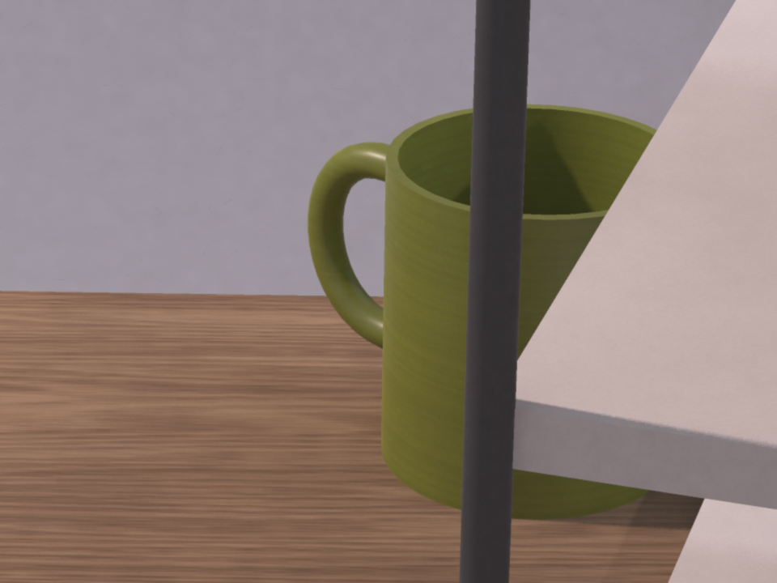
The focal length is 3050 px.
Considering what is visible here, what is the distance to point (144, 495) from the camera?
79.3 centimetres

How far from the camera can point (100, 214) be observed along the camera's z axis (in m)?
3.31

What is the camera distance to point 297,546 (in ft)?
2.52

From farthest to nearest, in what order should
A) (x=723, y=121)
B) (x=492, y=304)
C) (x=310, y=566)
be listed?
1. (x=310, y=566)
2. (x=723, y=121)
3. (x=492, y=304)

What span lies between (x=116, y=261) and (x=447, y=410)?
243.6 centimetres

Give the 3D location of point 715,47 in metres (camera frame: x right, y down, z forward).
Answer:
(0.074, -0.055, 0.684)

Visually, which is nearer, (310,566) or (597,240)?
(597,240)

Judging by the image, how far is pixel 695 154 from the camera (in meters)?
0.63

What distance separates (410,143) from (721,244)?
0.737ft

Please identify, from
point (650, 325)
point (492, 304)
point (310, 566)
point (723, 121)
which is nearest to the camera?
point (492, 304)

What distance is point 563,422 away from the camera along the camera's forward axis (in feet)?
1.70

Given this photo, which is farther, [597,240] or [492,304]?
[597,240]

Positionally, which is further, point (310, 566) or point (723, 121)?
point (310, 566)

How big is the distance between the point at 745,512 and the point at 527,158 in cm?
12.0

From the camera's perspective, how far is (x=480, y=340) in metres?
0.51

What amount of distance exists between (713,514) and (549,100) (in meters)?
2.89

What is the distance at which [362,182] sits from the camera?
3401mm

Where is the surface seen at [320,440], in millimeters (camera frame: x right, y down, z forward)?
(-18, 40, 823)

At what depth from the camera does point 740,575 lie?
29.03 inches

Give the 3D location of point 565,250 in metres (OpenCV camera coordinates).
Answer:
(0.044, -0.010, 0.753)

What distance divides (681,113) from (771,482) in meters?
0.15

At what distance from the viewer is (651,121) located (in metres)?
3.58
